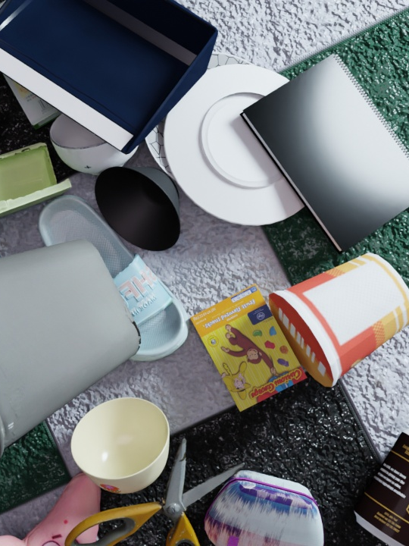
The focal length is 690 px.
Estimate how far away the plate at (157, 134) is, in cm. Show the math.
Endpoints: (229, 53), (155, 163)
Real span ≈ 16.4 cm
Span in pixels = √((229 - 155)² + (163 - 53)²) = 133 px
Depth = focal length × real span / span in pixels = 690 × 16.4 / 133 = 85.1 cm
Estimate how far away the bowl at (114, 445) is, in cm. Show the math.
Endpoints: (70, 445), (169, 445)
Real span ≈ 11.8 cm
Span in pixels = 169 - 70 = 99 px
Depth = focal length × real span / span in pixels = 690 × 11.8 / 99 = 82.2 cm
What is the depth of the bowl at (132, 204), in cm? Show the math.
Endpoints: (95, 199), (179, 199)
Real span ≈ 10.3 cm
Span in pixels = 179 - 95 = 84 px
Depth = focal length × real span / span in pixels = 690 × 10.3 / 84 = 84.6 cm
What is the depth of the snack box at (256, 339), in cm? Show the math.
Endpoints: (224, 298), (275, 393)
Real span ≈ 13.1 cm
Span in pixels = √((275 - 224)² + (393 - 298)²) = 108 px
Depth = focal length × real span / span in pixels = 690 × 13.1 / 108 = 83.7 cm
